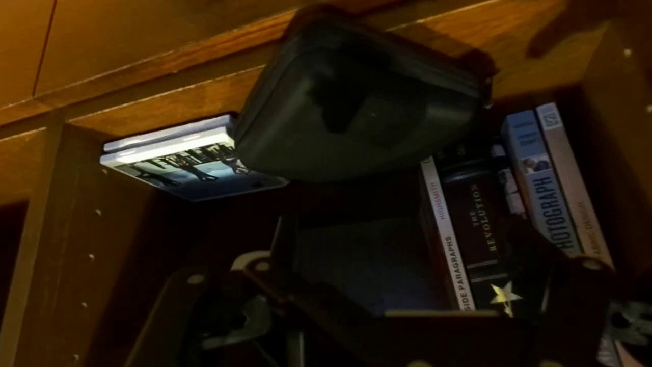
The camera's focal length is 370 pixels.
Query: In three-dimensional space, how far apart are the spot at pixel 69,320 and the spot at pixel 440,179 (m)?
Result: 0.287
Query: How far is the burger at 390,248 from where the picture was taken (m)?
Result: Burger not found.
Query: Locate the open shelf with one point.
Result: 163,109
Query: Estimate the distance between the camera and the spot at pixel 5,150. Report lengths in m.
Result: 0.284
